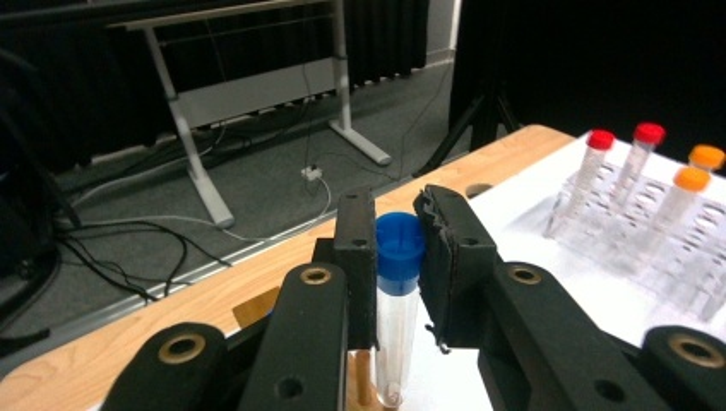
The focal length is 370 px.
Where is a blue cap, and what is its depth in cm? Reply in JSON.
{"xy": [399, 235], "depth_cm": 9.4}
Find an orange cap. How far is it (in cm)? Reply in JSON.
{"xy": [692, 178], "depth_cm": 29.4}
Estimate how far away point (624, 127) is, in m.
1.07
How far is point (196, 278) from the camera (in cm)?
120.8
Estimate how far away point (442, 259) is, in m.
0.08
